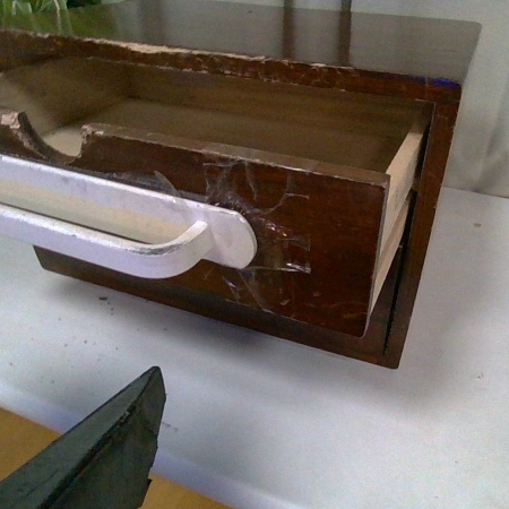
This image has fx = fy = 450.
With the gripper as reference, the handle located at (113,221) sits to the left.
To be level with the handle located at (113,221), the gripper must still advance 126 mm.
